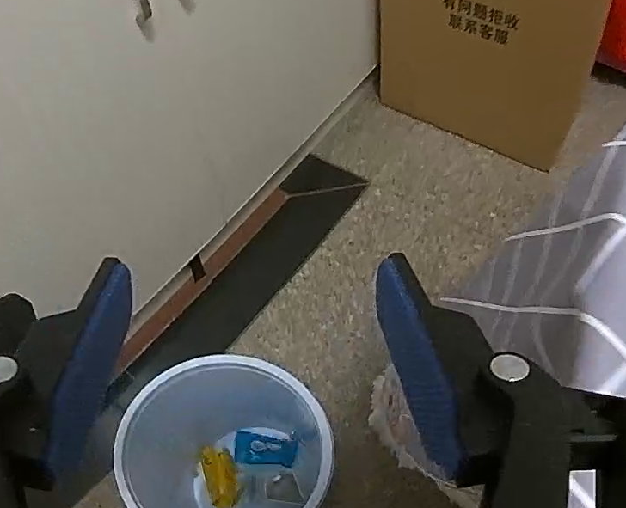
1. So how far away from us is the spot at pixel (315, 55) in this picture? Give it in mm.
I'd estimate 941 mm.
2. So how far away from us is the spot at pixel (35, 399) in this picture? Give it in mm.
I'd estimate 75 mm.
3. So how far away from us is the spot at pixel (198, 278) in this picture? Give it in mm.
I'd estimate 989 mm.
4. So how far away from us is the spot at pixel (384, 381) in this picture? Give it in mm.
I'd estimate 642 mm.
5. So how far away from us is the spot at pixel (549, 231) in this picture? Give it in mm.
I'd estimate 230 mm.
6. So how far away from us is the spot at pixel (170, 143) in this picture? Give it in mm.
I'd estimate 740 mm.
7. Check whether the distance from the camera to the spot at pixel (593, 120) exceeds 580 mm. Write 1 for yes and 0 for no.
1
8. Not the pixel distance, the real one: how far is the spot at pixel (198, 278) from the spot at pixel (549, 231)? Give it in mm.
Roughly 827 mm in a straight line.
